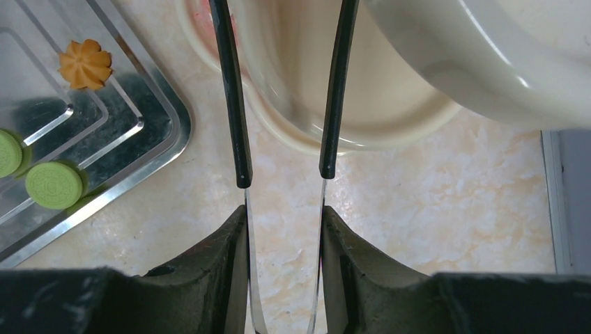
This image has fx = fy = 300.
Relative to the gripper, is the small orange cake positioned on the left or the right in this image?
left
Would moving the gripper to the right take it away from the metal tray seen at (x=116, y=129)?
yes
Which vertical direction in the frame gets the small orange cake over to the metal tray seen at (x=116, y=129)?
down
